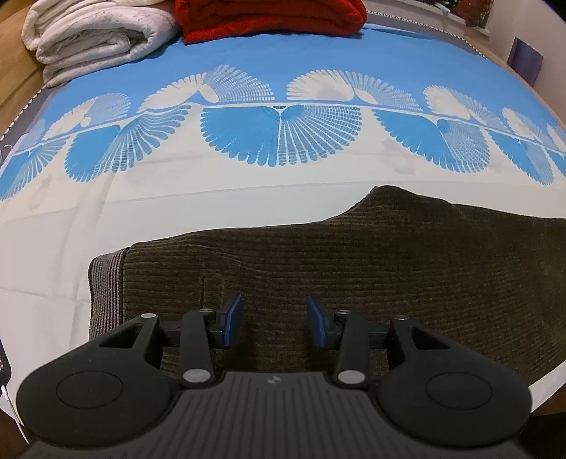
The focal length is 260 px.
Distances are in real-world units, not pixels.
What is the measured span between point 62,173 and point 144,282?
341 millimetres

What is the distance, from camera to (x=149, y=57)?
22.46 inches

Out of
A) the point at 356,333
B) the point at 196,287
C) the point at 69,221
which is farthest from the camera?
the point at 69,221

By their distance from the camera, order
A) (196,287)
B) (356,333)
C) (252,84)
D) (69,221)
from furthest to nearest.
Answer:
(252,84) → (69,221) → (196,287) → (356,333)

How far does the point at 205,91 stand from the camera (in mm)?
440

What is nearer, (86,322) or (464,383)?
(464,383)

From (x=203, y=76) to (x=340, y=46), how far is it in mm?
398

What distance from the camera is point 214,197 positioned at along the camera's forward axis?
31.6cm

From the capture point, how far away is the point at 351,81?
469 millimetres

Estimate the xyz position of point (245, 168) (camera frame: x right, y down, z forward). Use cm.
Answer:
(-4.2, -9.2, 34.0)

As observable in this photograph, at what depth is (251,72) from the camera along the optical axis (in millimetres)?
479

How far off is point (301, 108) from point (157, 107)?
27.1cm

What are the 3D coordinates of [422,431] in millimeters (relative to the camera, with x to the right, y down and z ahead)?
(30, 41, 37)

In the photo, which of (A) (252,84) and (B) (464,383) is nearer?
(B) (464,383)

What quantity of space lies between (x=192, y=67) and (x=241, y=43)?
17.9cm

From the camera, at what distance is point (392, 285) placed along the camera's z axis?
204 mm

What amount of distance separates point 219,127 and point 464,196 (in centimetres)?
39.5

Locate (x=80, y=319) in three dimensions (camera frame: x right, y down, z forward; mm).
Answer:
(-229, 96, 233)

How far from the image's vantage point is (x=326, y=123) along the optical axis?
0.391m

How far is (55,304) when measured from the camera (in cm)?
23.8

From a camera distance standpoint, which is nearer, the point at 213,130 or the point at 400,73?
the point at 213,130

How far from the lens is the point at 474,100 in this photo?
48.1cm

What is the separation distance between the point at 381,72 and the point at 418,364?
65.1cm
